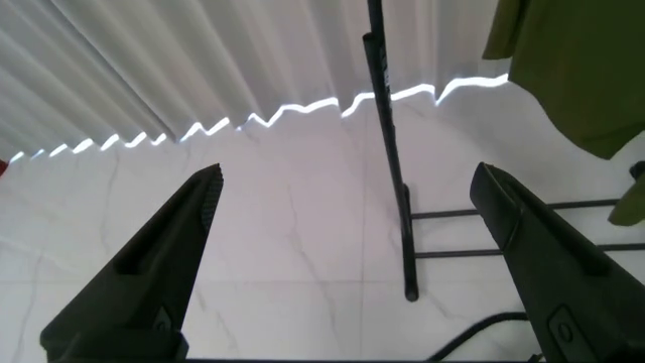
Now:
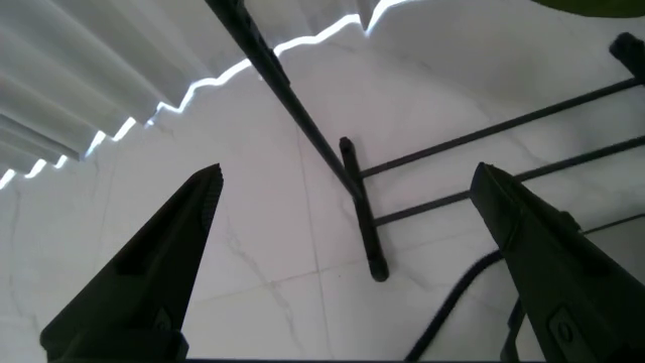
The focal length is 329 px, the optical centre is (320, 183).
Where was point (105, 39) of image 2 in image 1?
[235, 61]
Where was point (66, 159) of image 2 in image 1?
[164, 139]
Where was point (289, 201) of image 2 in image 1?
[348, 221]
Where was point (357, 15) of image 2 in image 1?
[432, 86]
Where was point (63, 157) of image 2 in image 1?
[163, 136]
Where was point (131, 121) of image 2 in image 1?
[225, 121]
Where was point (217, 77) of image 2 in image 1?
[305, 105]
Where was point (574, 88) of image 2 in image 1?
[597, 192]
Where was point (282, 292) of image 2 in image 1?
[330, 291]
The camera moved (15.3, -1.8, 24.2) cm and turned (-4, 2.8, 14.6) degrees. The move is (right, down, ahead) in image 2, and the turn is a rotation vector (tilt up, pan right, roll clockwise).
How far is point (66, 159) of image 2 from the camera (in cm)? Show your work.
Match in image 1: (164, 139)
Lens distortion: small
Corrected for the turn = (164, 139) rotated by (4, -2.8, -14.6) degrees = (133, 159)
Parallax in x = 133 − 66 = 67 px
Pixels from centre = 133 − 320 = -187 px
Depth = (focal length × move right − pixels from centre × move ahead) / parallax = (329 × 15.3 − (-187) × 24.2) / 67 = (5033.7 − (-4525.4)) / 67 = 9559.1 / 67 = 142.7 cm
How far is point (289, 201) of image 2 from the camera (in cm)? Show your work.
Match in image 1: (348, 221)
Lens distortion: small
Corrected for the turn = (348, 221) rotated by (4, -2.8, -14.6) degrees = (338, 192)
Parallax in x = 338 − 289 = 49 px
Pixels from centre = 338 − 320 = 18 px
Depth = (focal length × move right − pixels from centre × move ahead) / parallax = (329 × 15.3 − 18 × 24.2) / 49 = (5033.7 − 435.6) / 49 = 4598.1 / 49 = 93.8 cm
